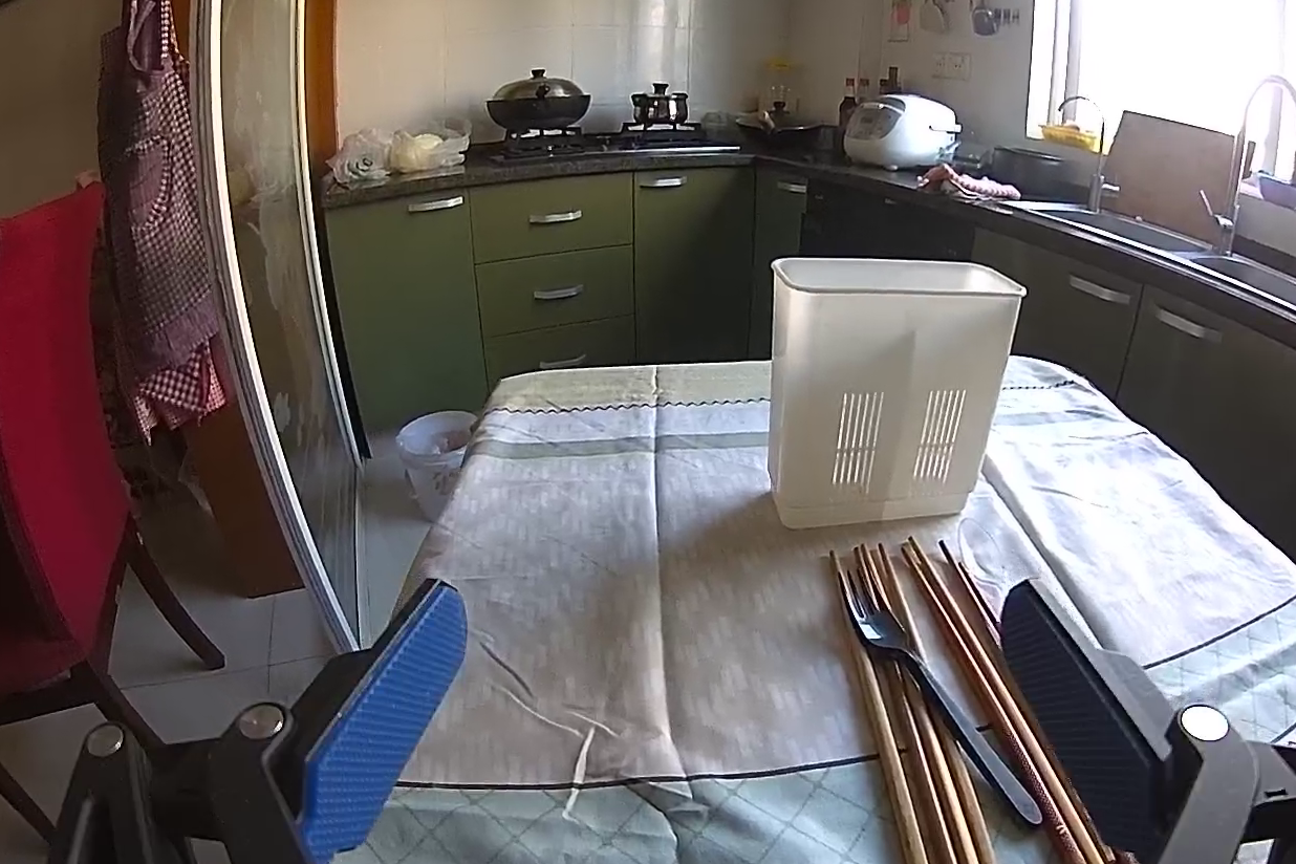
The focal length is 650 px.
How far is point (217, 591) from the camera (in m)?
1.155
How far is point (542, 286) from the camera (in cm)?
175.9
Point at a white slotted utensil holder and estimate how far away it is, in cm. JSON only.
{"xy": [894, 403], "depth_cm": 36.4}
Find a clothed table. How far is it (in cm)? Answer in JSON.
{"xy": [632, 612], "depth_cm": 33.0}
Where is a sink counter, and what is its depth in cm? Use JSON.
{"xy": [1261, 256], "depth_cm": 105.3}
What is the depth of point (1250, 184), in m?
1.062
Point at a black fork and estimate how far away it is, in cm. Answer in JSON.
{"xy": [921, 681], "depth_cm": 28.2}
